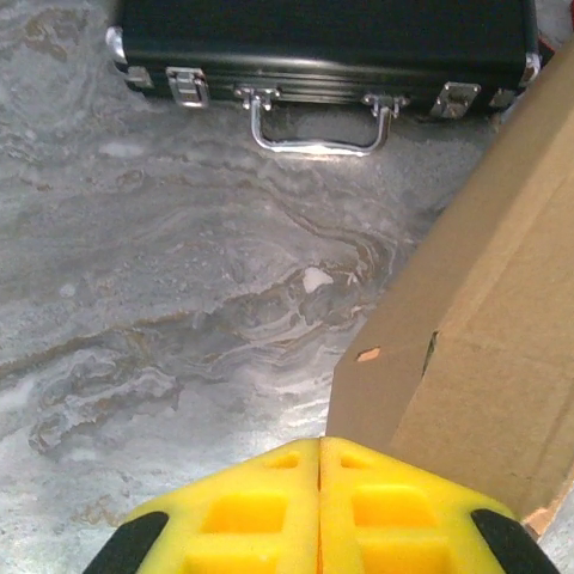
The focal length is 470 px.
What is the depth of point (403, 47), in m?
0.32
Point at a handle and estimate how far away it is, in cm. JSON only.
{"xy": [258, 98], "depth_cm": 34.0}
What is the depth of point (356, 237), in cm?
35.5
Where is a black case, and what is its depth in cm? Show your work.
Position in the image: (439, 59)
Edges: (116, 61), (538, 61)
Apparent size = 538 - 116 = 422 px
Real size ≈ 28.9 cm
Distance = focal length * real size / apparent size = 470 * 28.9 / 422 = 32.2 cm
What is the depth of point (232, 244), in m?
0.35
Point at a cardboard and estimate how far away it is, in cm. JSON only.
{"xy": [484, 376], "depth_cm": 10.4}
